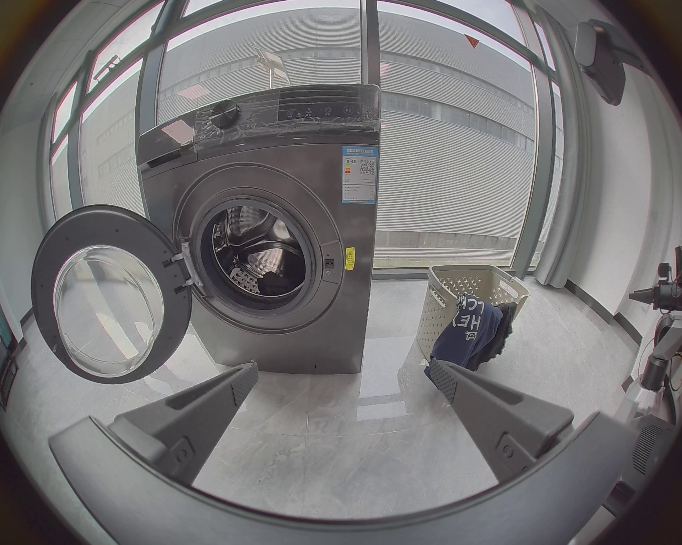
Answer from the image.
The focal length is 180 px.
**Question:** Which has the larger distance to the camera, the spot at x=360, y=387 or the spot at x=423, y=280?
A. the spot at x=360, y=387
B. the spot at x=423, y=280
**Answer:** B

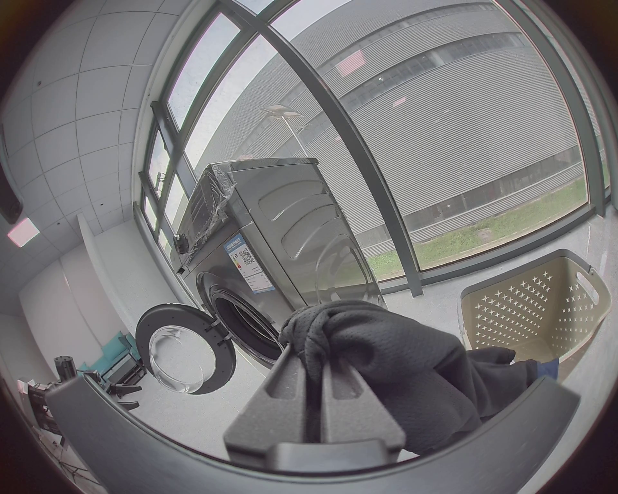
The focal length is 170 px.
**Question:** Which has the larger distance to the camera, the spot at x=399, y=268 or the spot at x=226, y=349?
A. the spot at x=226, y=349
B. the spot at x=399, y=268
**Answer:** B

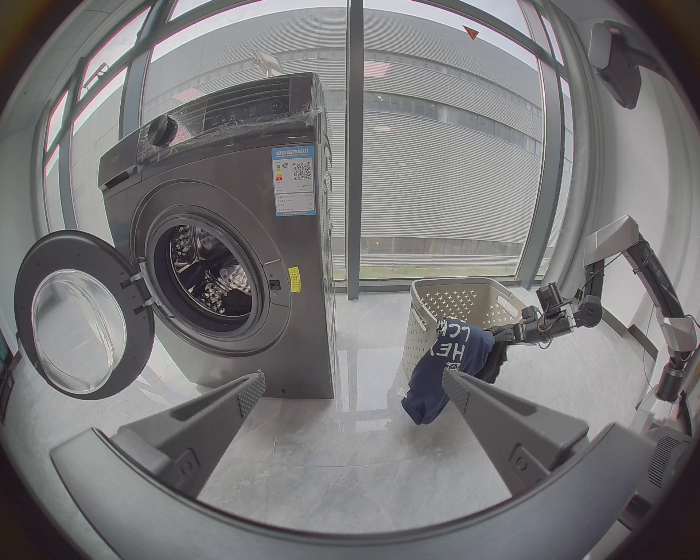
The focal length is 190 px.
**Question:** Which has the larger distance to the camera, the spot at x=285, y=297 or the spot at x=464, y=269?
A. the spot at x=464, y=269
B. the spot at x=285, y=297
**Answer:** A

